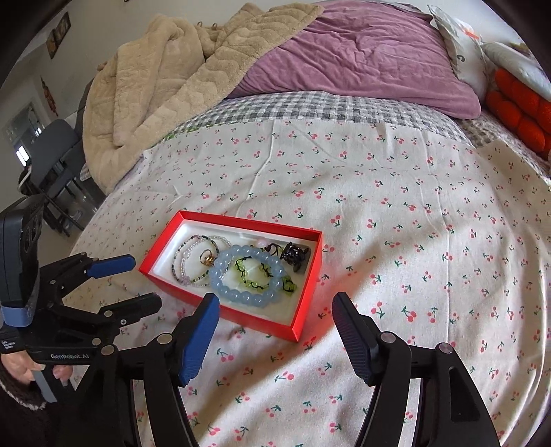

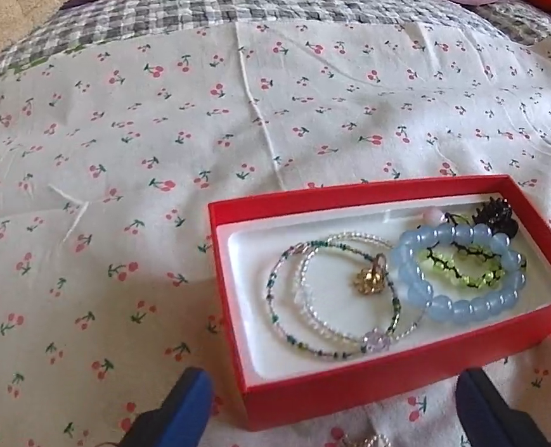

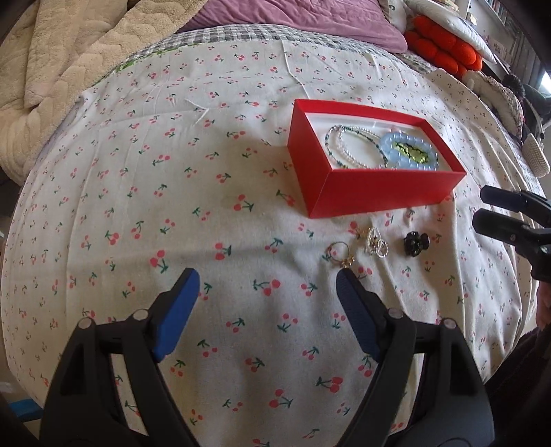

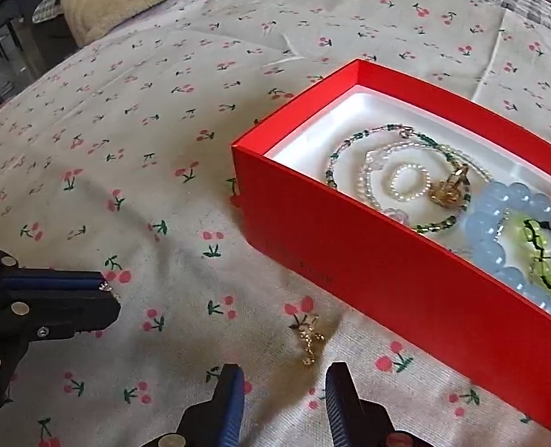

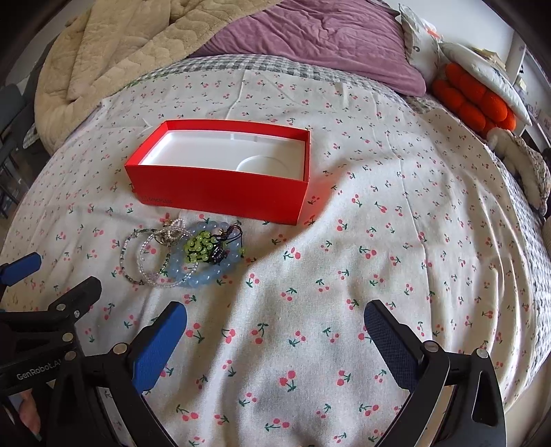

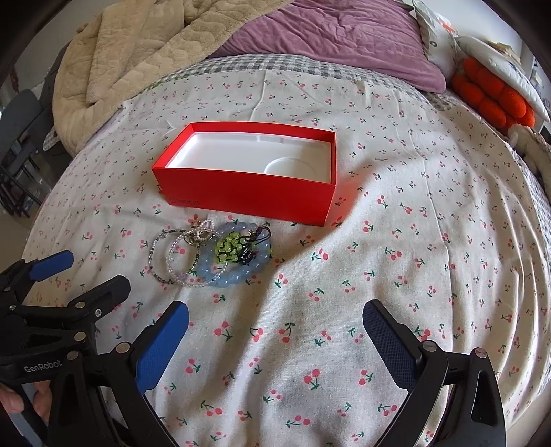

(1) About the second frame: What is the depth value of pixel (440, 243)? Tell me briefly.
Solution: 192mm or so.
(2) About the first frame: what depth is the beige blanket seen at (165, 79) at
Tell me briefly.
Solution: 562mm.
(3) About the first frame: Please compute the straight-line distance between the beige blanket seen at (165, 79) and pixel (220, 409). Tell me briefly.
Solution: Roughly 973mm.
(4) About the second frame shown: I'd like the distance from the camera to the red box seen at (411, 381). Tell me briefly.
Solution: Estimated at 161mm.
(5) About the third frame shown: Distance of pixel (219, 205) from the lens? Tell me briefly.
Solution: Depth: 165mm.
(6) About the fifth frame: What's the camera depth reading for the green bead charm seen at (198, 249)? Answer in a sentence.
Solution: It's 175mm away.
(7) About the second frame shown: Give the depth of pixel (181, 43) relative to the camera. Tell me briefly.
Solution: Around 344mm.
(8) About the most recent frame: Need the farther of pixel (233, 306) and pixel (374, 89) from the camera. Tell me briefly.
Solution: Pixel (374, 89), by depth.
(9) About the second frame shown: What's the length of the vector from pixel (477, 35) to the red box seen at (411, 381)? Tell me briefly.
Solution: Estimated: 455mm.
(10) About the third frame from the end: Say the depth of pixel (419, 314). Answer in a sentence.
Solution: The depth is 117mm.
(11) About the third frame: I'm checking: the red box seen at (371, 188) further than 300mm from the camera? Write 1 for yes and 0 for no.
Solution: 0
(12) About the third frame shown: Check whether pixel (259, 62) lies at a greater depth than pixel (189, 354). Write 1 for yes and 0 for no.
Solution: 1
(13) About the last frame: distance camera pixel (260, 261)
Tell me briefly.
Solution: Somewhere near 200mm.
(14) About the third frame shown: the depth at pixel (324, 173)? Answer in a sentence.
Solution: It's about 131mm away.
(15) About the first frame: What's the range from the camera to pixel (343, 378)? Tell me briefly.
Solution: Maybe 153mm.
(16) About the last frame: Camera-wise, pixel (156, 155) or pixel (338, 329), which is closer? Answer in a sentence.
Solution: That's pixel (338, 329).
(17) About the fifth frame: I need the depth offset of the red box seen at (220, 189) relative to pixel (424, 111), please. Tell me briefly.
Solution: Roughly -245mm.
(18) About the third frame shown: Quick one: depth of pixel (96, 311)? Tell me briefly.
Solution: 118mm from the camera.
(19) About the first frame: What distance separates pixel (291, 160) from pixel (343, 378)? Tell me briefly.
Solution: Around 326mm, point to point.
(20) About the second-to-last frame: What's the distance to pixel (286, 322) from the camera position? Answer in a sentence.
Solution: Pixel (286, 322) sits about 160mm away.
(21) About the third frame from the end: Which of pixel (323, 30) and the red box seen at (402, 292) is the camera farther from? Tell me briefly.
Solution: Looks like pixel (323, 30).
